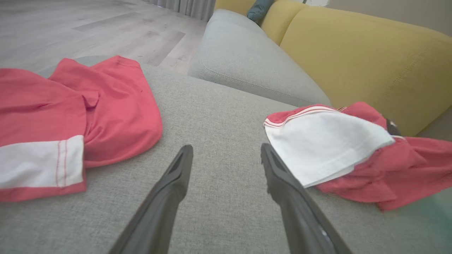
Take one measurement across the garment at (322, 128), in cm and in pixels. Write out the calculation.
Actual size ~ 10.0 cm
Opposite edges: (307, 106), (352, 170)
Apparent size = sqrt((352 - 307)**2 + (170 - 106)**2) = 78 px
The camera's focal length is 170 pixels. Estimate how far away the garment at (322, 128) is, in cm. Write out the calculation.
Depth = focal length * actual size / apparent size = 170 * 10.0 / 78 = 21.8 cm
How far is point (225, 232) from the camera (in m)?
0.15
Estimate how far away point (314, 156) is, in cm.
21.7
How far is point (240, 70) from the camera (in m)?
0.57
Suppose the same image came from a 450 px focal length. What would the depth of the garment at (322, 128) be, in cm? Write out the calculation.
Depth = focal length * actual size / apparent size = 450 * 10.0 / 78 = 57.7 cm
